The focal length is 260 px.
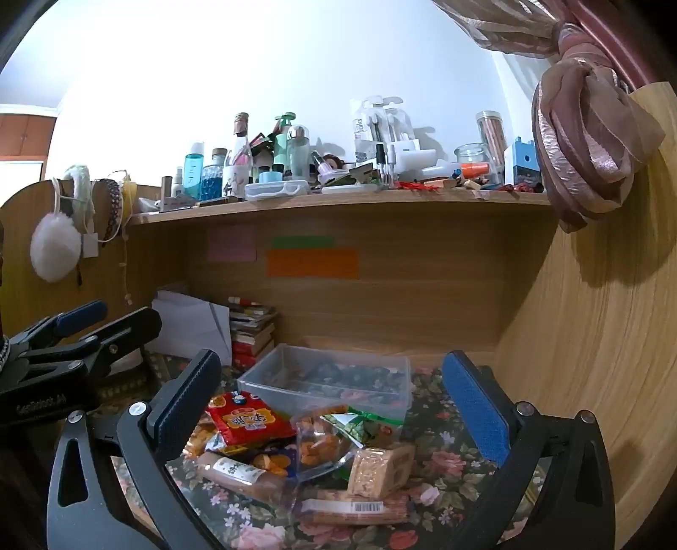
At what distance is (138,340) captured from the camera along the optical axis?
0.109 metres

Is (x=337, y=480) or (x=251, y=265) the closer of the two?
(x=337, y=480)

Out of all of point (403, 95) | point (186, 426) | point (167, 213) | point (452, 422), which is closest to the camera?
point (186, 426)

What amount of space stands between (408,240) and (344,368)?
0.283 m

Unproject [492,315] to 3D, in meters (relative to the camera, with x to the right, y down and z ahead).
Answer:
(0.341, 0.073, 0.479)

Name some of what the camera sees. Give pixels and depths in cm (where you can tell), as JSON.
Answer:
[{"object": "red snack packet", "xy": [249, 419], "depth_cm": 26.7}, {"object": "green pea packet", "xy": [359, 425], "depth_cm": 23.9}, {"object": "wrapped rice cracker block", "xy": [378, 465], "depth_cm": 20.2}, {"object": "clear plastic box", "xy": [334, 376]}, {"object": "wooden side panel", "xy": [592, 338]}]

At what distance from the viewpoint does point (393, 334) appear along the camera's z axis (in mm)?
540

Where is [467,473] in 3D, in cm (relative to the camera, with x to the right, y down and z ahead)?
(16.8, 23.9, 22.7)

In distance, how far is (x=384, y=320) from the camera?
21.28 inches

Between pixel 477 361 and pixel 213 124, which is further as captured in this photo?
pixel 213 124

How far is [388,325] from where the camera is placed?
54.0 centimetres

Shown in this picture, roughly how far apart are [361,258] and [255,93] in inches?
20.01

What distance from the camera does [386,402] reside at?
0.425 meters

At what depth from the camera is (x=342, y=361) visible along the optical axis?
492 mm

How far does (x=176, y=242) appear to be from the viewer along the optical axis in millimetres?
593

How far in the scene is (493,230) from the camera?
1.476 feet

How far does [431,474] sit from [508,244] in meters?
0.432

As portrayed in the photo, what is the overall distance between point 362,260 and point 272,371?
0.282 metres
